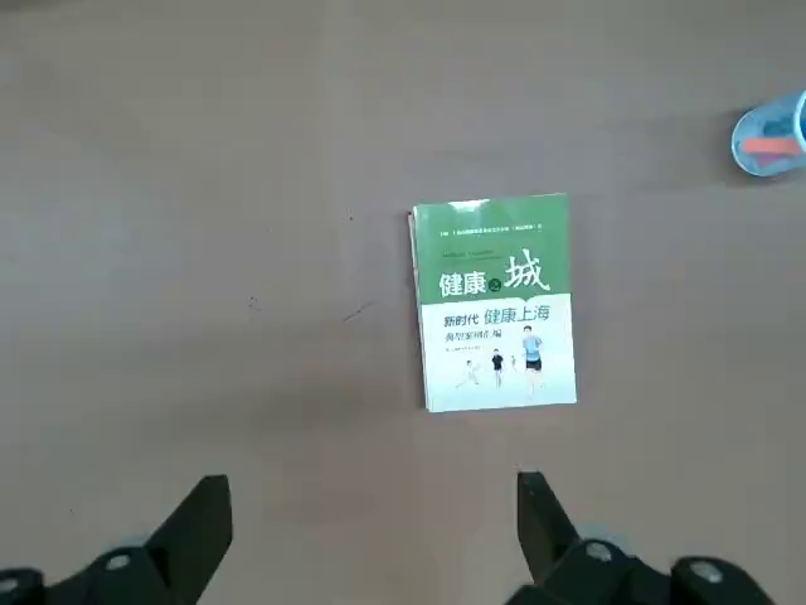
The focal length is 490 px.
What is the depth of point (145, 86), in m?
0.576
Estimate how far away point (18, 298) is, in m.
0.598
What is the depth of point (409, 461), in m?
0.619
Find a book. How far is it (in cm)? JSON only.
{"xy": [491, 261], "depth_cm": 55.4}
